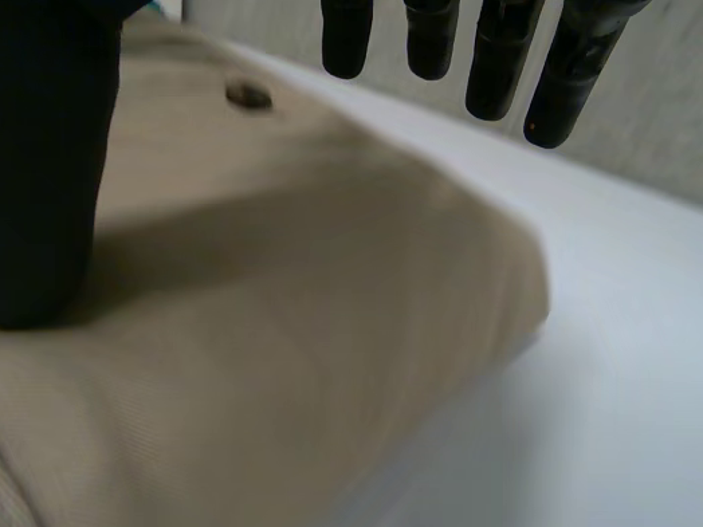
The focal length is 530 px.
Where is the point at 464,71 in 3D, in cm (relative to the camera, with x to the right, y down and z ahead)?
(12.6, -21.5, 59.7)

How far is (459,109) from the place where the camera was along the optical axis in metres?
0.613

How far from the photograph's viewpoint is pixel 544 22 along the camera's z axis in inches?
20.99

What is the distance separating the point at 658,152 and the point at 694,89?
0.059 meters

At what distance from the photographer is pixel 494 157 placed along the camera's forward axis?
0.505 metres

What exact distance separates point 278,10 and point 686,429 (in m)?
0.703

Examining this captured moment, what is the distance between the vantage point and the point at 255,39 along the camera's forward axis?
77.1 centimetres

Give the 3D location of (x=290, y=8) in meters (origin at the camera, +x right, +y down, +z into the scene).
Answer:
(-0.084, -0.349, 0.717)

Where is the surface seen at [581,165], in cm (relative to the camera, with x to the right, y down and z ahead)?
(23.4, -10.0, 54.9)

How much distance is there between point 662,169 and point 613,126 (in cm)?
6.0

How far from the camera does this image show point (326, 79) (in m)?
0.675

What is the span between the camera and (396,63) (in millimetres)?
644

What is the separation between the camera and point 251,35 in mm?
775

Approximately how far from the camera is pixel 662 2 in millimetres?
471

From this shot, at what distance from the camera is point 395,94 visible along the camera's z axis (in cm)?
65.8
